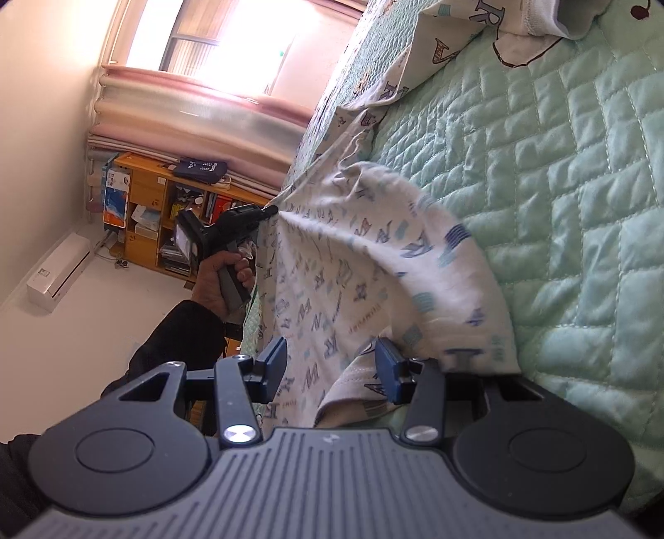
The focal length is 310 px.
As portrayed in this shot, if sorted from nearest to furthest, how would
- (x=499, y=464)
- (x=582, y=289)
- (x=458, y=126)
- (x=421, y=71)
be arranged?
1. (x=499, y=464)
2. (x=582, y=289)
3. (x=458, y=126)
4. (x=421, y=71)

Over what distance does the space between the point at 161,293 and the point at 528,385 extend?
2.79 metres

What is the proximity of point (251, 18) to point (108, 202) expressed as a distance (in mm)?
2172

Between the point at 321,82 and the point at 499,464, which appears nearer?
the point at 499,464

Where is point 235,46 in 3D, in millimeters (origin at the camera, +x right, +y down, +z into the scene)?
(-957, -2205, 2347)

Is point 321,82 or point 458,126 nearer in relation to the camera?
point 458,126

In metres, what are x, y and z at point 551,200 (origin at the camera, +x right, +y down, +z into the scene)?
(0.073, -0.024, 0.082)

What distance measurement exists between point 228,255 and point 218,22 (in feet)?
10.45

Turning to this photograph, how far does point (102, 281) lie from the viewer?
2.16 m

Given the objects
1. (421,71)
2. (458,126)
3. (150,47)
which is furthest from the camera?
(150,47)

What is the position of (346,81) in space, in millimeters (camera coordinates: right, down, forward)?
(37, -508, 719)

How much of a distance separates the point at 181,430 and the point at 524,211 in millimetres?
121

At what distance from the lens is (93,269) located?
2.20m

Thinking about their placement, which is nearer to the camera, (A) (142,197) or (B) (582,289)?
(B) (582,289)

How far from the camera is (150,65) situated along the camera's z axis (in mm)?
2220

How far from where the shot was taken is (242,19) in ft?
7.15

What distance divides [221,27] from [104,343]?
10.010 ft

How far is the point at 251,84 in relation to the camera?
86.87 inches

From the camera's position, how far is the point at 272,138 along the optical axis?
223.7 centimetres

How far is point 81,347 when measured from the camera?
1639 mm

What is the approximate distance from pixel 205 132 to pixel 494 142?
2.54m

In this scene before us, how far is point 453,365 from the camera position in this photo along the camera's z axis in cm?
8.5

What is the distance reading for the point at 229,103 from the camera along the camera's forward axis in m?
2.09
